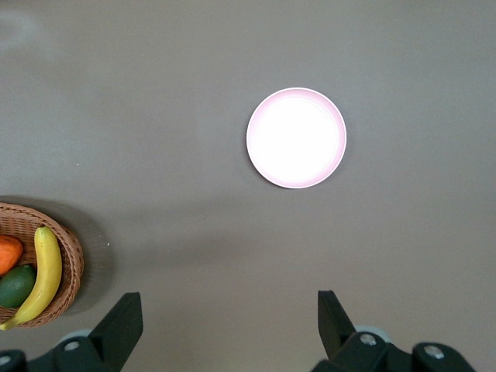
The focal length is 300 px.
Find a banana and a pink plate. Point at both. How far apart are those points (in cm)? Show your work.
Banana: at (49, 275), depth ≈ 59.1 cm
Pink plate: at (297, 129), depth ≈ 60.1 cm
Difference in the image plane ≈ 57.4 cm
Depth difference = 60.1 − 59.1 = 1.0 cm
Distance = √(difference in the image plane² + depth difference²) = √(57.4² + 1.0²) = 57.4 cm
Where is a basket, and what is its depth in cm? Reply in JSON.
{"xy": [19, 221], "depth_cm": 61.7}
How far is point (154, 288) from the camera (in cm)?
64.9
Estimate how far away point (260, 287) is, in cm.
64.7
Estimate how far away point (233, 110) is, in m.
0.607
